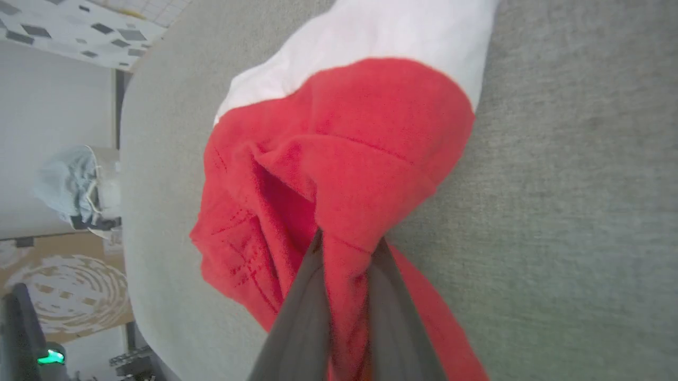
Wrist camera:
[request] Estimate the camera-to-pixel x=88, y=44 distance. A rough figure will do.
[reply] roughly 40 in
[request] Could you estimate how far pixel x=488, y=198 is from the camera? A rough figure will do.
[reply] roughly 4 in
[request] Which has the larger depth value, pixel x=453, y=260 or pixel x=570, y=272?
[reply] pixel x=453, y=260
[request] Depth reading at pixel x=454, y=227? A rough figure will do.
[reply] roughly 5 in
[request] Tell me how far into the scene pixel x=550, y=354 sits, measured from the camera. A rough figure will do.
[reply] roughly 4 in
